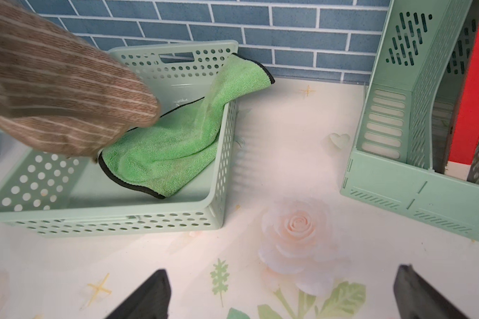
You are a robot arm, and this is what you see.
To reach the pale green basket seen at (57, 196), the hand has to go left.
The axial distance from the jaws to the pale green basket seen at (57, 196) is 20.1cm.
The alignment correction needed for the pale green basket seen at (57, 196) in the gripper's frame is 30.6cm left and 13.0cm down.
